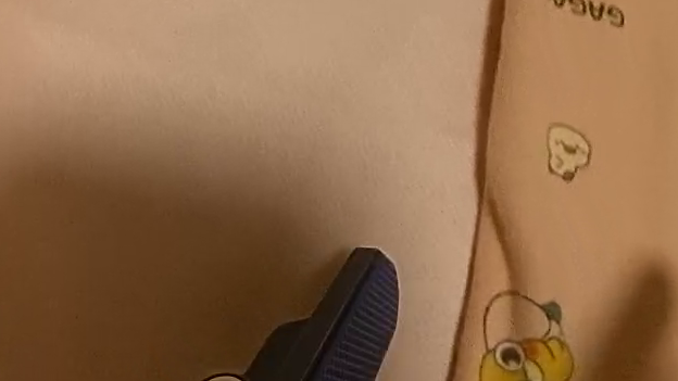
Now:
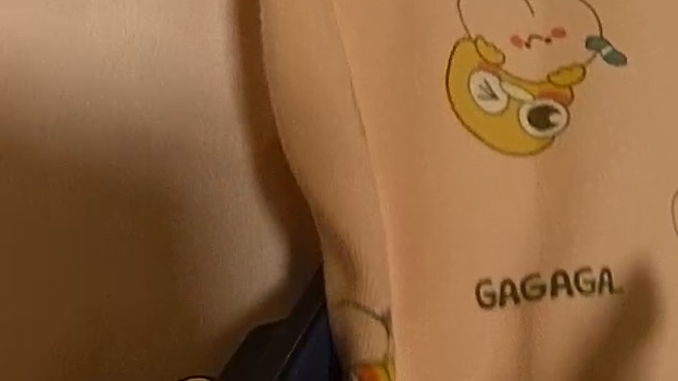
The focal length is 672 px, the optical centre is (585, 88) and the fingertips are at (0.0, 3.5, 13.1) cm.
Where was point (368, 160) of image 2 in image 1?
[622, 179]
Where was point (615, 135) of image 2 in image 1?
out of view
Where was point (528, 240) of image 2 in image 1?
out of view
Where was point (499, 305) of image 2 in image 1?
out of view
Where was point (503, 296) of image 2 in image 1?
out of view
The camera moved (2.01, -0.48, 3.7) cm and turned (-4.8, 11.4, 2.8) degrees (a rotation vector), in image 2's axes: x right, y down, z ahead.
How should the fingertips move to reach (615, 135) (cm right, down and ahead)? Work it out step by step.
Match in image 1: out of view, so can't triangulate
Estimated depth ≈ 15.9 cm
Right of the camera = (x - centre x) · depth / focal length = (615 - 585) · 15.9 / 672 = 0.7 cm
Down from the camera = (y - centre y) · depth / focal length = (135 - 88) · 15.9 / 672 = 1.1 cm
From the fingertips = (right, down, depth) - fingertips = (0.7, 1.1, 15.9) - (0.0, 3.5, 13.1) = (0.7, -2.4, 2.8) cm
Between the fingers? no
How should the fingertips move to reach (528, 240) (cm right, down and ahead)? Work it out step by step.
Match in image 1: out of view, so can't triangulate
Estimated depth ≈ 13.4 cm
Right of the camera = (x - centre x) · depth / focal length = (528 - 585) · 13.4 / 672 = -1.1 cm
Down from the camera = (y - centre y) · depth / focal length = (240 - 88) · 13.4 / 672 = 3.0 cm
From the fingertips = (right, down, depth) - fingertips = (-1.1, 3.0, 13.4) - (0.0, 3.5, 13.1) = (-1.1, -0.5, 0.3) cm
Between the fingers? yes
